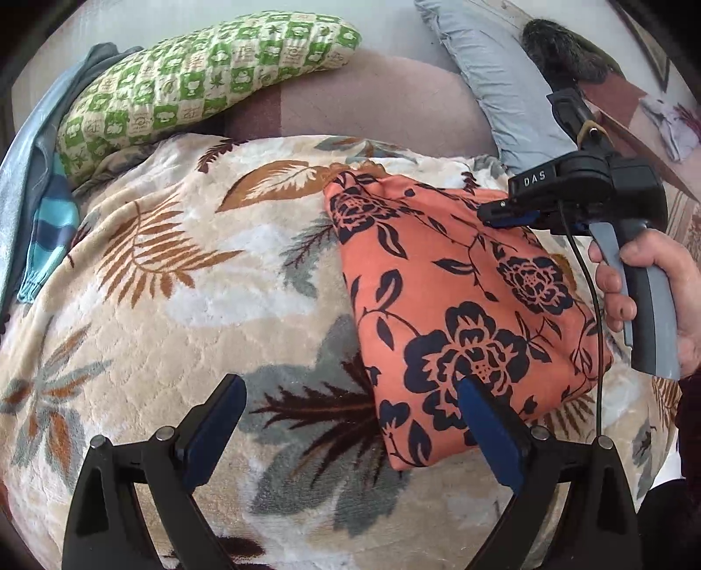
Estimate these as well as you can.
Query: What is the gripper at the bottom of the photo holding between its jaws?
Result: Nothing, its jaws are open.
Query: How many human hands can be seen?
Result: There is one human hand in view.
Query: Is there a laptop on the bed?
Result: No, there isn't one.
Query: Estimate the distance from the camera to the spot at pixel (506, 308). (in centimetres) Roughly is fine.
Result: 16 centimetres
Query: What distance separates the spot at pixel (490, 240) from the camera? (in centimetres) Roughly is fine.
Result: 22 centimetres
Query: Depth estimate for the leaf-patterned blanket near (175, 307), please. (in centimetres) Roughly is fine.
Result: 17 centimetres
